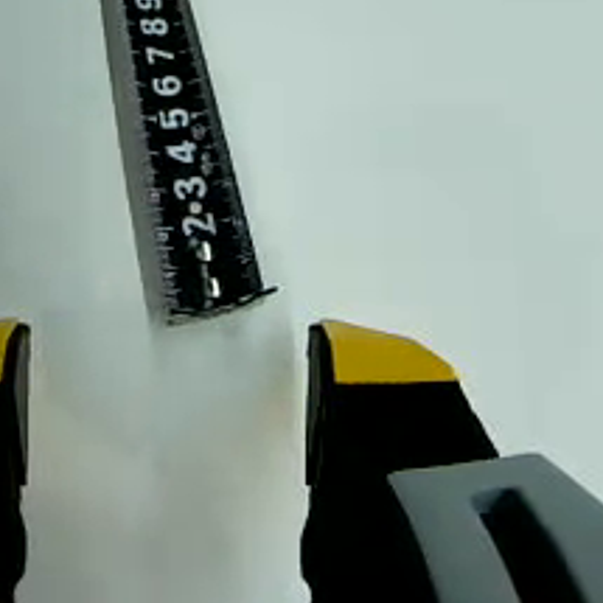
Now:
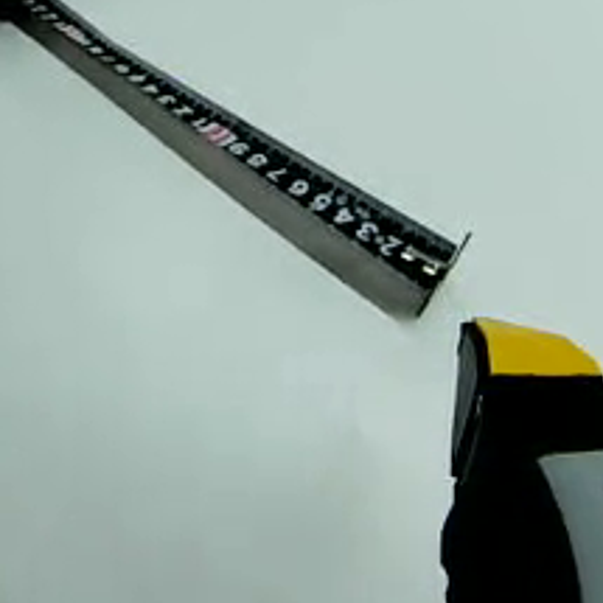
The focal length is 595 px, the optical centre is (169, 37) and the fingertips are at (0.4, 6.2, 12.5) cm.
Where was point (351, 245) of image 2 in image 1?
[153, 196]
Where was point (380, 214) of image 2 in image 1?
[220, 180]
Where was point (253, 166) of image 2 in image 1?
[140, 32]
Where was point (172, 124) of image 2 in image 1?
out of view
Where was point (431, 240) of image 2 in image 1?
[244, 256]
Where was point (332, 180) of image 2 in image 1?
[207, 101]
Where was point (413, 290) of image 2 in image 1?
[173, 296]
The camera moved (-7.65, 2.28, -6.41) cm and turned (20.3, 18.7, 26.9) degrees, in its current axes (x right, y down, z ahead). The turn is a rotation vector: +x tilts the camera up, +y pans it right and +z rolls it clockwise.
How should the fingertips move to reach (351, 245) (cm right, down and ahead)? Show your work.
Same point in image 1: (153, 196)
Lens distortion: significant, but it mostly cancels in the depth
Corrected for the turn = (153, 196) rotated by (-20.3, -18.7, -26.9) degrees = (85, 503)
Shift in x = 85 − 351 = -266 px
Pixels from centre = 85 − 169 = -84 px
Depth = (focal length × move right − pixels from centre × move ahead) / shift = (595 × (-7.65) − (-84) × (-6.41)) / (-266) = (-4551.75 − 538.44) / (-266) = -5090.19 / (-266) = 19.1 cm
Right of the camera ≈ 6.3 cm
Down from the camera ≈ 7.2 cm
From the fingertips = (right, down, depth) − fingertips = (6.3, 7.2, 19.1) − (0.4, 6.2, 12.5) = (5.9, 1.0, 6.6) cm
Between the fingers? no
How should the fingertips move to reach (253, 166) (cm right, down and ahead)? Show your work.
Same point in image 1: (140, 32)
Lens distortion: small
Corrected for the turn = (140, 32) rotated by (-20.3, -18.7, -26.9) degrees = (-14, 319)
Shift in x = -14 − 253 = -267 px
Pixels from centre = -14 − 169 = -183 px
Depth = (focal length × move right − pixels from centre × move ahead) / shift = (595 × (-7.65) − (-183) × (-6.41)) / (-267) = (-4551.75 − 1173.03) / (-267) = -5724.78 / (-267) = 21.4 cm
Right of the camera ≈ 3.1 cm
Down from the camera ≈ 4.8 cm
From the fingertips = (right, down, depth) − fingertips = (3.1, 4.8, 21.4) − (0.4, 6.2, 12.5) = (2.7, -1.4, 8.9) cm
Between the fingers? no
